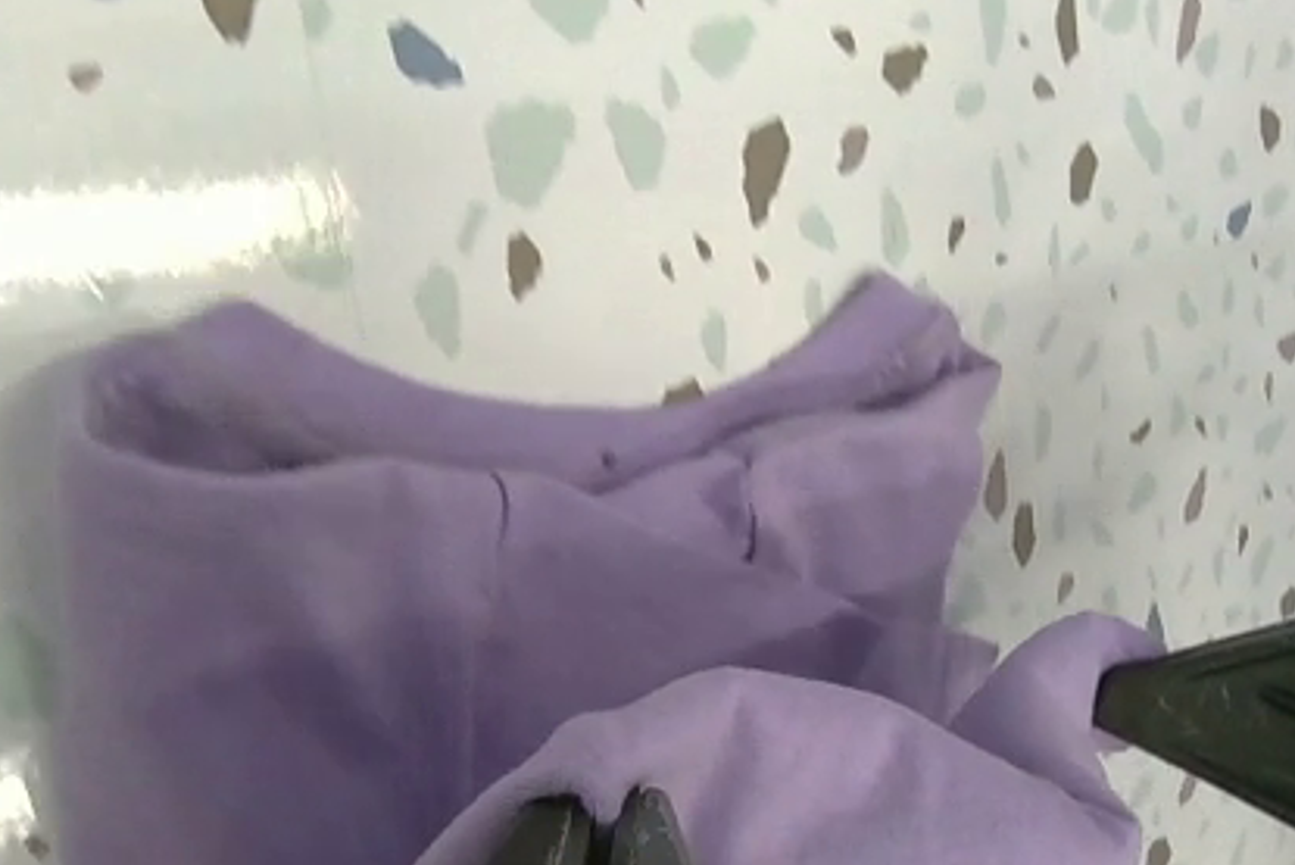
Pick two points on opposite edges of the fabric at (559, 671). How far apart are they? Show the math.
Physical size ≈ 20.3 cm
Edge pixels: (67, 665), (1097, 678)
Apparent size = sqrt((1097 - 67)^2 + (678 - 665)^2) = 1030 px
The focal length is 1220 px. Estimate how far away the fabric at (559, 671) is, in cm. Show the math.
Distance = focal length * physical size / apparent size = 1220 * 20.3 / 1030 = 24.0 cm
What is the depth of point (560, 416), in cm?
25.8
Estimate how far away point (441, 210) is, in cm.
23.4
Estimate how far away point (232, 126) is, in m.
0.205
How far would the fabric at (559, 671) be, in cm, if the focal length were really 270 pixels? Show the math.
Distance = focal length * physical size / apparent size = 270 * 20.3 / 1030 = 5.3 cm
